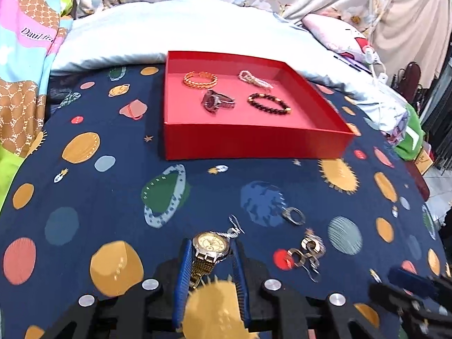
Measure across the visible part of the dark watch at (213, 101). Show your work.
Actual size: about 4.5 cm
Endpoints: (203, 97), (231, 109)
Size in the image = sqrt((231 - 203)^2 + (109 - 97)^2) = 30 px
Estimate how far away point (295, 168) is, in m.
0.247
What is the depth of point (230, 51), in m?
0.388
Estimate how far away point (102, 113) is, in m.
0.270
